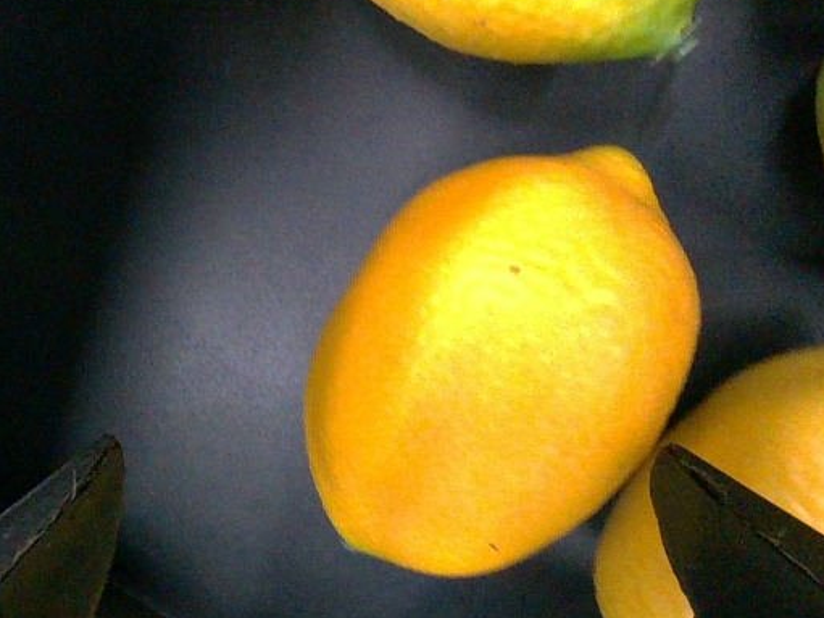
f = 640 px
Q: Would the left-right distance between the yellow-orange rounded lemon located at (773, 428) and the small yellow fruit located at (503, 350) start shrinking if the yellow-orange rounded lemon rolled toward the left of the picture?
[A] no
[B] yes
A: [B] yes
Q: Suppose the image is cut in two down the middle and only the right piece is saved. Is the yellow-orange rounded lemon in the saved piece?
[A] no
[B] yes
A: [B] yes
